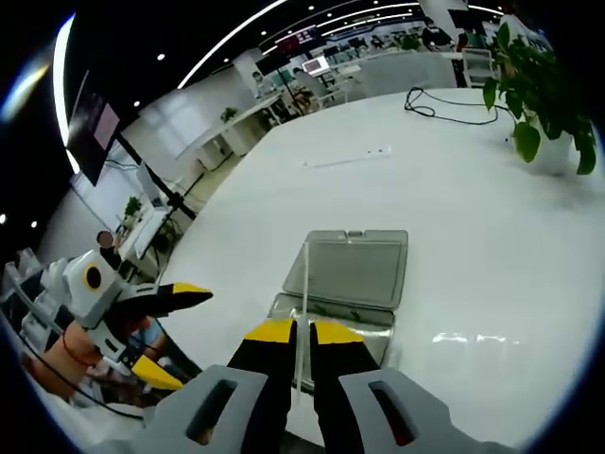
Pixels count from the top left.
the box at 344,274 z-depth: 267mm.
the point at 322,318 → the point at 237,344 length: 161mm.
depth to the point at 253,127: 3628mm.
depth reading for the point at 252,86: 4353mm.
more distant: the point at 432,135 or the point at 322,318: The point at 432,135.
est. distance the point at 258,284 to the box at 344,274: 175mm.
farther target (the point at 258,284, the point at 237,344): The point at 258,284.
